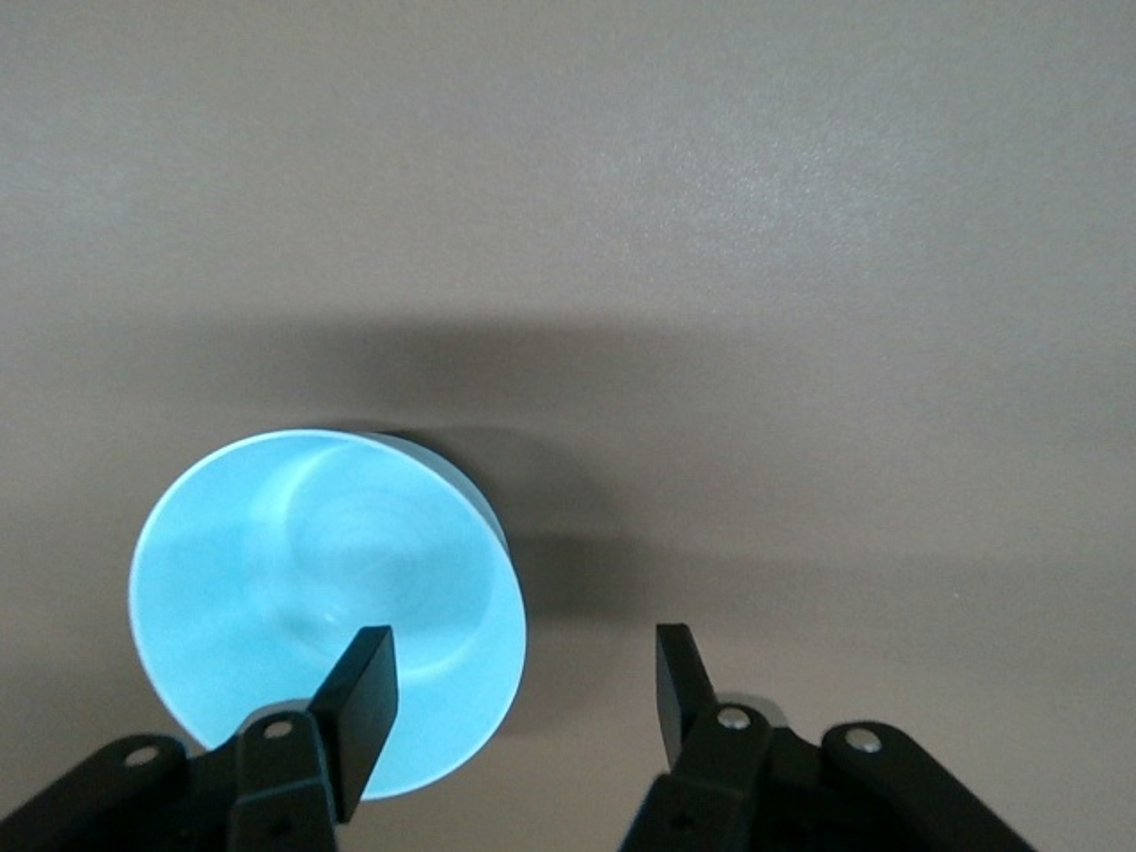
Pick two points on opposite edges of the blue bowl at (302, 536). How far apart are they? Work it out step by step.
True size ≈ 11.7 cm
Edges: (138, 540), (522, 662)
Apparent size = √((522 − 138)² + (662 − 540)²) = 403 px
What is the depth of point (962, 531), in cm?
21.9
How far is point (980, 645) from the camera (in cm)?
22.7
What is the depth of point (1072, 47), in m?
0.190
